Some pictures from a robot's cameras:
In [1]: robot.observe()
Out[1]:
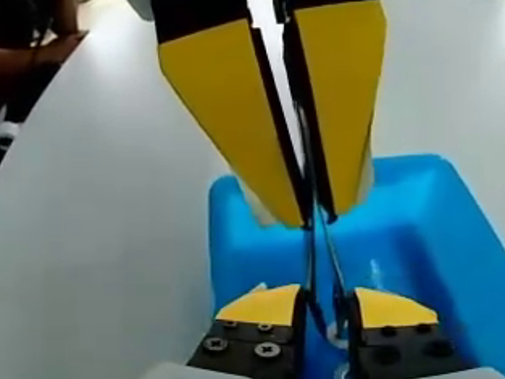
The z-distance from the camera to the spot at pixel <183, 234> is 0.203 meters.
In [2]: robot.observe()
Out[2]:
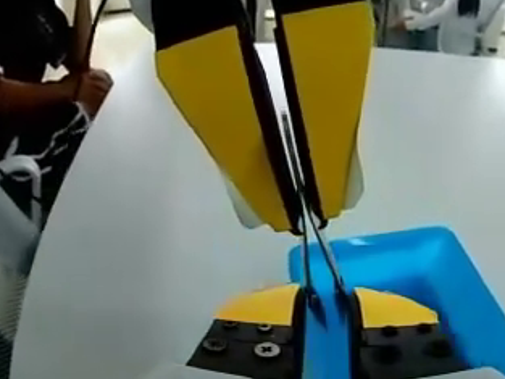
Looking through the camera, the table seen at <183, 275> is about 0.260 meters away.
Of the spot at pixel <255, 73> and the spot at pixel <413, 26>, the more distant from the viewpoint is the spot at pixel <413, 26>.
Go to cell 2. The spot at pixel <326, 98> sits 0.067 meters from the camera.
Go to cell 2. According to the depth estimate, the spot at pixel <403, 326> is 0.080 meters from the camera.
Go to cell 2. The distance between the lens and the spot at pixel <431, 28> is 1.733 meters.
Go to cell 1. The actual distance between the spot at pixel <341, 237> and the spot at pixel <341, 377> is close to 0.080 meters.
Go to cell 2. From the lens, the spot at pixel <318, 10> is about 0.065 meters away.
